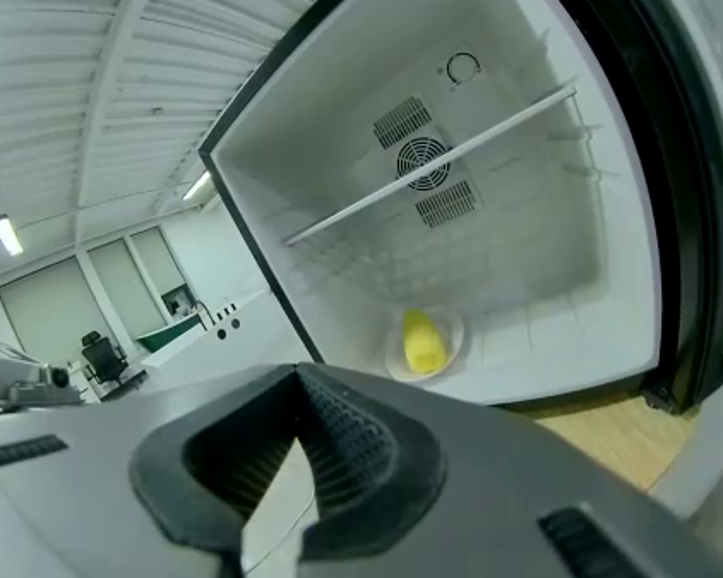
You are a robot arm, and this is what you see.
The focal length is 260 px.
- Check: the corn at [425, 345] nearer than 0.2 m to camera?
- no
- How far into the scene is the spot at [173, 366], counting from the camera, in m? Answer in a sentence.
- The camera is 2.02 m from the spot at [173, 366].
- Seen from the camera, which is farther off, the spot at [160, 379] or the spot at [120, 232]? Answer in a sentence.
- The spot at [120, 232] is the more distant one.
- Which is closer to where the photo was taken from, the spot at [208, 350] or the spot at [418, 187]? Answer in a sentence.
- That's the spot at [418, 187].
